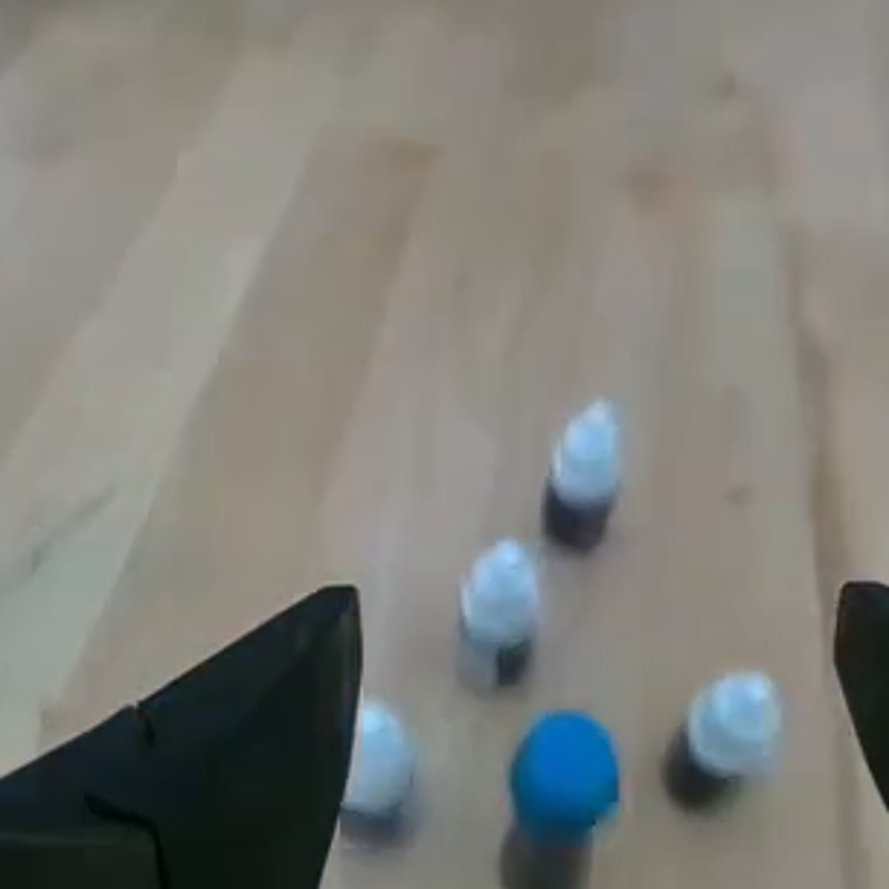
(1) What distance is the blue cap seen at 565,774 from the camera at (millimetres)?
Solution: About 163 mm.
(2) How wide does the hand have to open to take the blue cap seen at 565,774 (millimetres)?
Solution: About 18 mm.
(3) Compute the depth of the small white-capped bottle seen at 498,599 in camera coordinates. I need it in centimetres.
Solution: About 21.2 cm.
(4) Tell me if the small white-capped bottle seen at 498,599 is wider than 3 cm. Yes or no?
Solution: No.
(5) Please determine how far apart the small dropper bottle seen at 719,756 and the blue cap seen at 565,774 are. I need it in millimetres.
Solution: About 51 mm.
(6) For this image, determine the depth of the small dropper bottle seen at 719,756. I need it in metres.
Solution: About 0.199 m.
